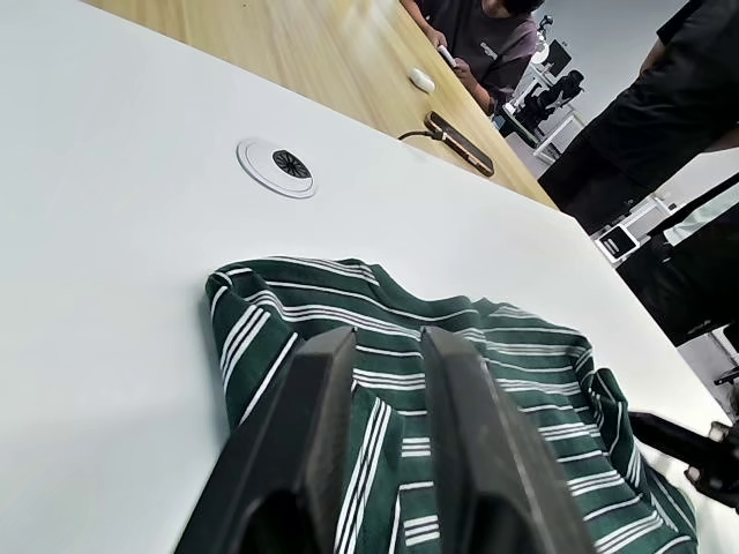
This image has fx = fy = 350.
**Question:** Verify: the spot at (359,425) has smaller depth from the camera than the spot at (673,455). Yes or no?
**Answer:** yes

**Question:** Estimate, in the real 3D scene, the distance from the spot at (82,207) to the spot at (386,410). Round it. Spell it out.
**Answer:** seventeen centimetres

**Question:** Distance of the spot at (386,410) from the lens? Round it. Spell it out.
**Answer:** seventeen centimetres

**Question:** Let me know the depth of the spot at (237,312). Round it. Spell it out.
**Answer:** fifteen centimetres

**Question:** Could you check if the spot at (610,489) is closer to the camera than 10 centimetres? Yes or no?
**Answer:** no

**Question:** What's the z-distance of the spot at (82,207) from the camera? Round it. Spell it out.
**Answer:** sixteen centimetres

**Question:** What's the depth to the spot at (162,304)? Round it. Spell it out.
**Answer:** fifteen centimetres

